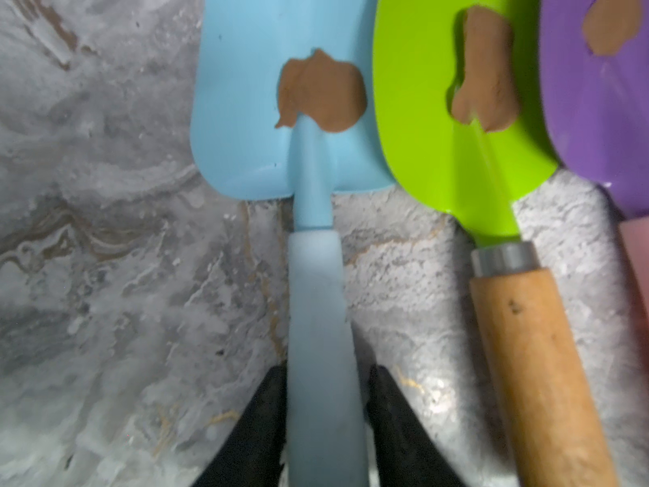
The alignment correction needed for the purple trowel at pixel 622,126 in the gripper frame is 9.4cm right and 7.6cm up.
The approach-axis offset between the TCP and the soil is 4.0cm.
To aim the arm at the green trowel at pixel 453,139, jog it 4.0cm right and 7.3cm up.
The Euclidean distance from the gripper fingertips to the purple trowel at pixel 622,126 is 12.4cm.
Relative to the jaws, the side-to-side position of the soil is 0.3cm left.
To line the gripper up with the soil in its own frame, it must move 8.5cm up.
